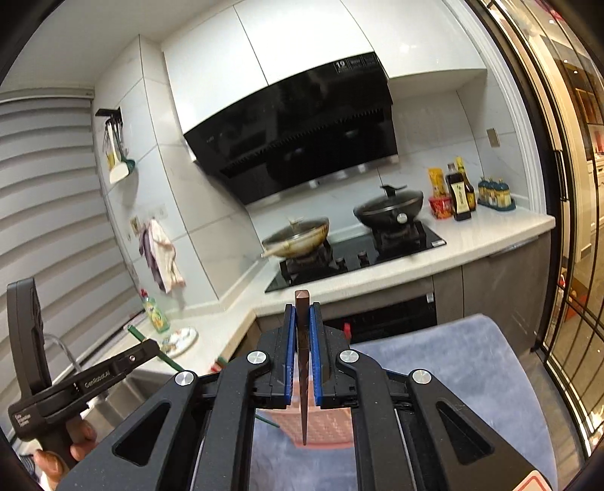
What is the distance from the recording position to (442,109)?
963mm

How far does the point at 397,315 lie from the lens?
789mm

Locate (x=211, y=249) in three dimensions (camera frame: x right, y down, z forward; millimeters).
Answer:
(-399, -21, 959)

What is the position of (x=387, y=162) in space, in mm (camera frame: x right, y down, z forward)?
(434, -471, 1093)

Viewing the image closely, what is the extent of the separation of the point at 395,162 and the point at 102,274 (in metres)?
1.605

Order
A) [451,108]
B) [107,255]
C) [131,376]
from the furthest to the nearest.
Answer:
[451,108]
[107,255]
[131,376]

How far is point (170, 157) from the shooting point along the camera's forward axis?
80.4 cm

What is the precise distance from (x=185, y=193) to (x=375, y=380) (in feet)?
3.280

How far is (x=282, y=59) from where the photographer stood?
70.3cm

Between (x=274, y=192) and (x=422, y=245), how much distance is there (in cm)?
80.0

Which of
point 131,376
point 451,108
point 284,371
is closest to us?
point 284,371

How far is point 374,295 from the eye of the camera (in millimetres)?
774

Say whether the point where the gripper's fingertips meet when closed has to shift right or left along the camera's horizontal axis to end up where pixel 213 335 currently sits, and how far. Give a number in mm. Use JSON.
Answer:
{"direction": "left", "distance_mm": 320}

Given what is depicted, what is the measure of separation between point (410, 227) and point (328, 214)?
48.5cm

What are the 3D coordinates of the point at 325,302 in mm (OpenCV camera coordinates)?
(77, 170, 808)

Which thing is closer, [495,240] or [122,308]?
[495,240]

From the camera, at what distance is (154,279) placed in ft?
2.959

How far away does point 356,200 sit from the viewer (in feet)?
4.072

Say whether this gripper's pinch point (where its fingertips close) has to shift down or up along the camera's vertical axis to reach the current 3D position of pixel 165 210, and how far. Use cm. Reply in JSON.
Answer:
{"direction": "up", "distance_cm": 21.3}

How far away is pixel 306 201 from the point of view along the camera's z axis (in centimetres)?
129.4

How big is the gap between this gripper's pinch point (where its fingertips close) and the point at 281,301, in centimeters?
73.6

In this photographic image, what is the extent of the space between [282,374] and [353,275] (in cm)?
78.4

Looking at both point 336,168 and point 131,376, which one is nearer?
point 131,376

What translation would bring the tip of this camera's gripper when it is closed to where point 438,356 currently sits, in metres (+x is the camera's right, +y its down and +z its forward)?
(0.290, 0.184, 0.281)

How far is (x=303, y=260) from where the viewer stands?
1078 millimetres

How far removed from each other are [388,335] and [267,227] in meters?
0.917
